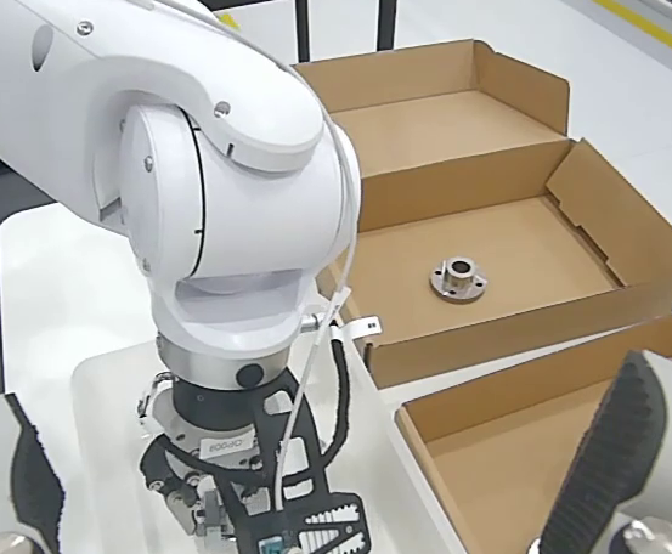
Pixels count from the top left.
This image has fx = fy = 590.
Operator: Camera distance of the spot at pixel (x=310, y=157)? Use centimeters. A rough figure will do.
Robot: about 26 cm
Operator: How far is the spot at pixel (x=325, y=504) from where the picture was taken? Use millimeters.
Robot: about 313 mm
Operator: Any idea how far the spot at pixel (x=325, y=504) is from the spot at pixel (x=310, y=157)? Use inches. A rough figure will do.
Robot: about 7 in
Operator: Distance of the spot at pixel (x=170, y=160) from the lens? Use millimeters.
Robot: about 231 mm
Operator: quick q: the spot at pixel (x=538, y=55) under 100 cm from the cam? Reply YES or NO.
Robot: NO
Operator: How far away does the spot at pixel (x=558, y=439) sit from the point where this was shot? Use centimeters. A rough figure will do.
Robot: about 47 cm
